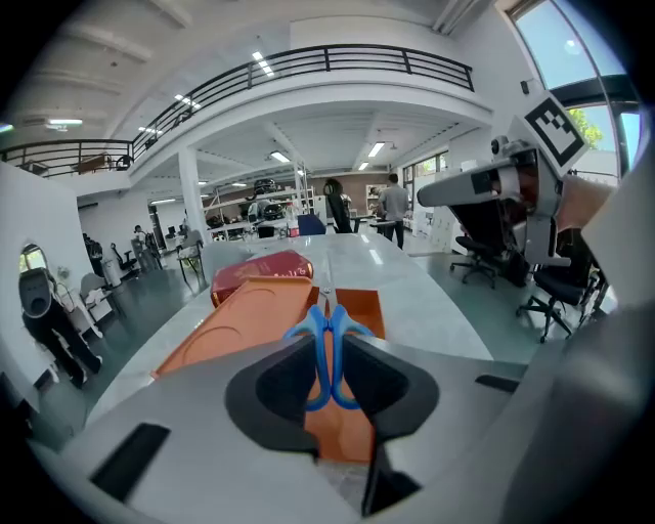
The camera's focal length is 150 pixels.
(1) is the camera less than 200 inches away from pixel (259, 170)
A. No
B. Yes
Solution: B.
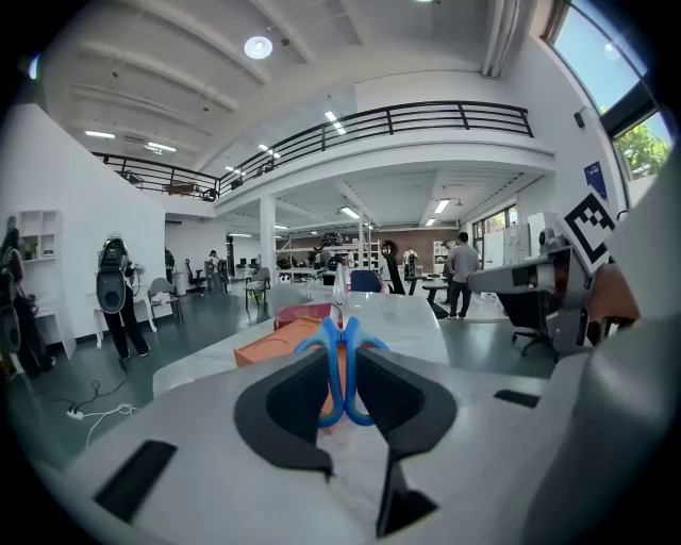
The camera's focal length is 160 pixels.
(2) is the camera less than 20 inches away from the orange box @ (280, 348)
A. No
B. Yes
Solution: B.
